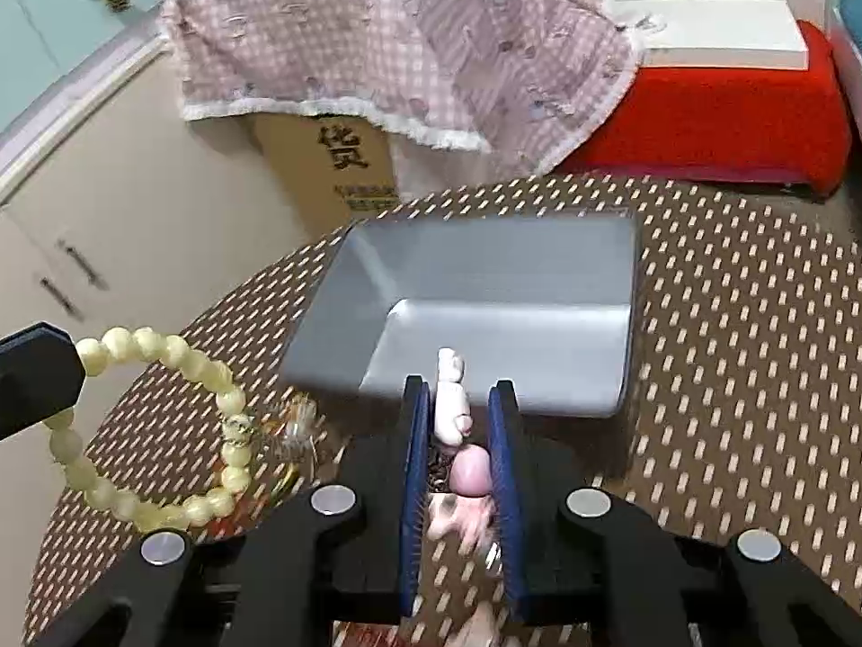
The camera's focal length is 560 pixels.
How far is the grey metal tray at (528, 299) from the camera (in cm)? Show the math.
Real size ≈ 15.4 cm
Opposite edges: (317, 292), (632, 318)
Size in pixels = sqrt((632 - 317)^2 + (318 - 292)^2) = 316 px
Distance from the camera = focal length * real size / size in pixels = 560 * 15.4 / 316 = 27.3 cm
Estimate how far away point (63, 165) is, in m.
0.743
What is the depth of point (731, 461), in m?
0.204
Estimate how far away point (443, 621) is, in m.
0.191
